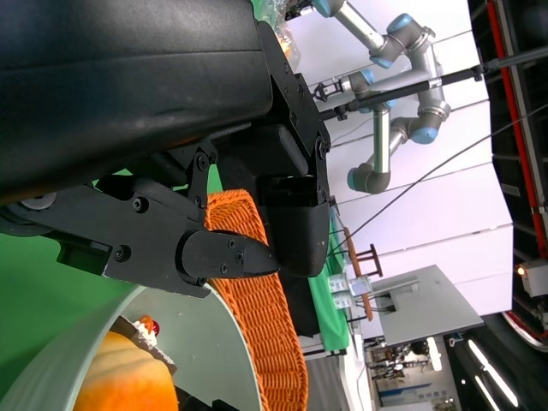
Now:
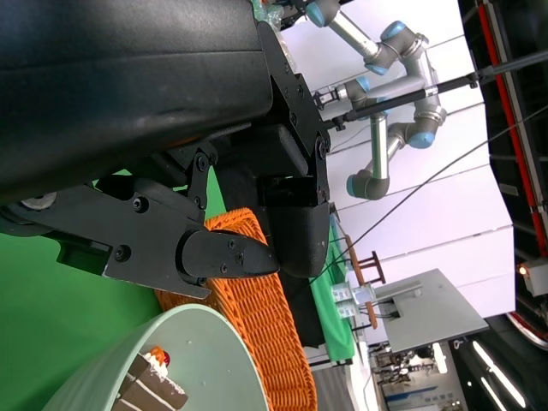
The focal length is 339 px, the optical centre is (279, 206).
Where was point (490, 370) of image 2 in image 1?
[484, 369]
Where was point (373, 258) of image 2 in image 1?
[371, 251]
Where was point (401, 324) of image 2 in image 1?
[396, 317]
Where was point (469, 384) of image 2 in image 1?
[463, 382]
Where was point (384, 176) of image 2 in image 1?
[385, 170]
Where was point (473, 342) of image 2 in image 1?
[469, 340]
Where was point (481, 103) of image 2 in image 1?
[486, 100]
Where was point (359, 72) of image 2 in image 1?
[364, 65]
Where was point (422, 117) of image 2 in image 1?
[426, 112]
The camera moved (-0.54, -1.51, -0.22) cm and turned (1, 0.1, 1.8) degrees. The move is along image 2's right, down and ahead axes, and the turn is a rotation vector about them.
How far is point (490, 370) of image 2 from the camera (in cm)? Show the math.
Same point in image 1: (484, 369)
Lens distortion: small
Without the rotation = (484, 369) rotated by (-1, -0.1, -1.8) degrees = (490, 370)
Disparity in x = 490 - 490 = 0 px, too small to triangulate
Depth ≈ 456.8 cm
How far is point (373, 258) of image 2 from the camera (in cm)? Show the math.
Same point in image 1: (371, 251)
Lens distortion: small
Without the rotation = (371, 251) rotated by (-1, -0.1, -1.8) degrees = (372, 254)
Disparity in y = 254 - 258 = -4 px, too small to triangulate
Depth ≈ 122.7 cm
